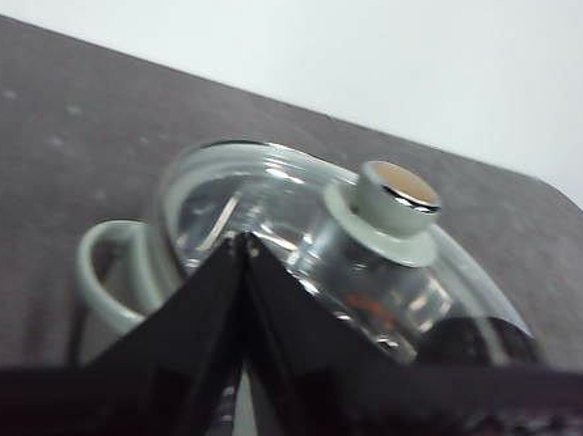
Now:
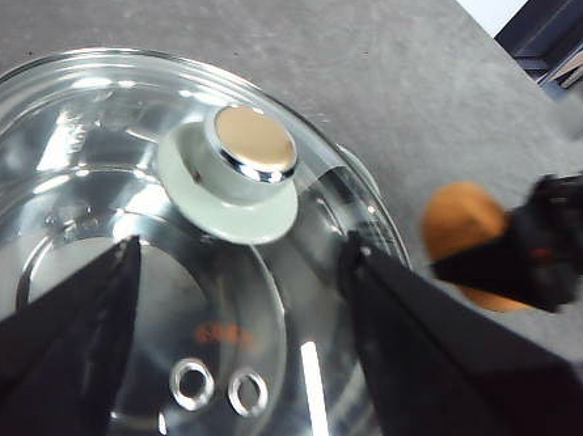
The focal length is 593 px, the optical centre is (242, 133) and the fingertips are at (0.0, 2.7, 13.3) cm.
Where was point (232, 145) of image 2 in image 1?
[388, 182]
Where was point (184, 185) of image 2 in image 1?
[345, 214]
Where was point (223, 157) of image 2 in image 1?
[381, 188]
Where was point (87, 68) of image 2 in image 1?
[265, 160]
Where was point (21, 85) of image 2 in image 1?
[220, 156]
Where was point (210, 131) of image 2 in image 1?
[370, 171]
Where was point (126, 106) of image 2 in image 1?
[290, 197]
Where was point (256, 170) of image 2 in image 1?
[407, 200]
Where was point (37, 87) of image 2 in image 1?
[229, 162]
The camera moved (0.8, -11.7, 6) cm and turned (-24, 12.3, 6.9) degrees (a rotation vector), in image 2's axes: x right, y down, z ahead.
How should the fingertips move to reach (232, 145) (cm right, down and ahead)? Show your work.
Same point in image 1: (388, 182)
Lens distortion: small
With the camera's turn undone = (388, 182) rotated by (24, -12.3, -6.9) degrees = (250, -84)
Disparity in y = -84 - 145 = -229 px
Pixels from centre = -84 - 133 = -217 px
Depth = (focal length * move down - pixels from centre * move ahead) / disparity = (593 * (-11.7) - (-217) * 6) / (-229) = (-6938.1 - (-1302)) / (-229) = -5636.1 / (-229) = 24.6 cm
Right of the camera = (x - centre x) * depth / focal length = (232 - 242) * 24.6 / 593 = -0.4 cm
Down from the camera = (y - centre y) * depth / focal length = (145 - 133) * 24.6 / 593 = 0.5 cm
From the fingertips = (right, down, depth) - fingertips = (-0.4, 0.5, 24.6) - (0.0, 2.7, 13.3) = (-0.4, -2.2, 11.3) cm
If I closed now, would that point be between the fingertips? no
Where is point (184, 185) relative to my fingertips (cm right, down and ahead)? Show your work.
Same point in image 1: (345, 214)
Lens distortion: small
With the camera's turn undone = (345, 214) rotated by (24, -12.3, -6.9) degrees = (210, -45)
Disparity in y = -45 - 185 = -230 px
Pixels from centre = -45 - 133 = -178 px
Depth = (focal length * move down - pixels from centre * move ahead) / disparity = (593 * (-11.7) - (-178) * 6) / (-230) = (-6938.1 - (-1068)) / (-230) = -5870.1 / (-230) = 25.5 cm
Right of the camera = (x - centre x) * depth / focal length = (184 - 242) * 25.5 / 593 = -2.5 cm
Down from the camera = (y - centre y) * depth / focal length = (185 - 133) * 25.5 / 593 = 2.2 cm
From the fingertips = (right, down, depth) - fingertips = (-2.5, 2.2, 25.5) - (0.0, 2.7, 13.3) = (-2.5, -0.5, 12.2) cm
If I closed now, would that point be between the fingertips? no
